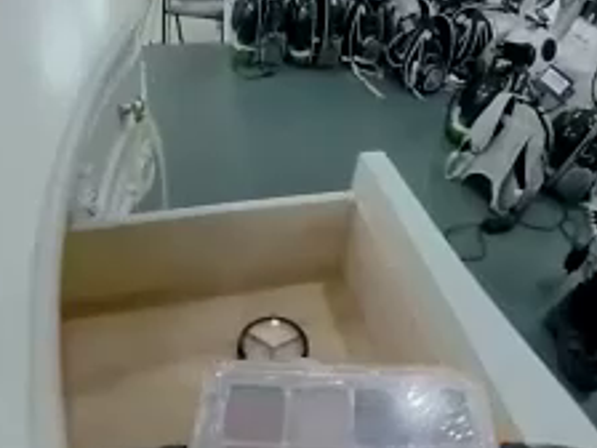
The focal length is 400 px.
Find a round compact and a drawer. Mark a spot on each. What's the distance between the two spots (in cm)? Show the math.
Round compact: pixel (270, 340), depth ≈ 27.8 cm
Drawer: pixel (158, 294), depth ≈ 29.5 cm
Gap across the image ≈ 9.6 cm
Depth gap = 29.5 - 27.8 = 1.7 cm
Straight-line distance = √(gap across the image² + depth gap²) = √(9.6² + 1.7²) = 9.7 cm
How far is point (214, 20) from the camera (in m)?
2.366
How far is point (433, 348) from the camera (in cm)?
22.4
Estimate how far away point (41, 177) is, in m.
0.178
